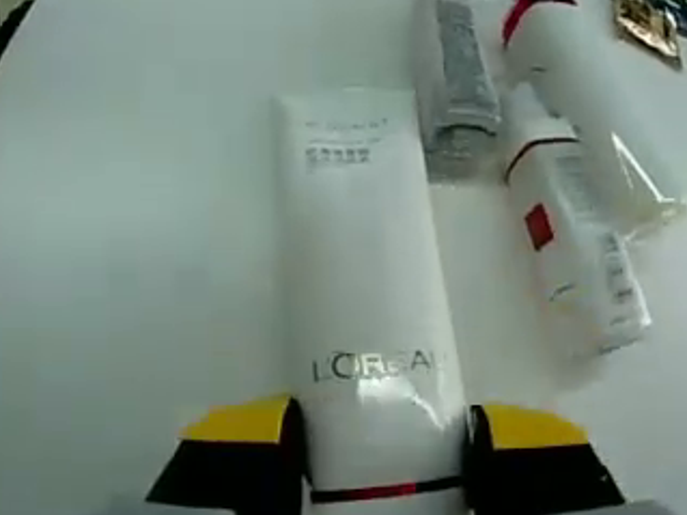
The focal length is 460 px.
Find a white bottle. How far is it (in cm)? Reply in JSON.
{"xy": [589, 289], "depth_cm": 14.5}
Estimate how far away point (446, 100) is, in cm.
16.9
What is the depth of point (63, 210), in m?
0.147
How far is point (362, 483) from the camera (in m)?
0.094
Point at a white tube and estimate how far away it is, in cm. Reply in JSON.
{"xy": [373, 350], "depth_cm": 11.1}
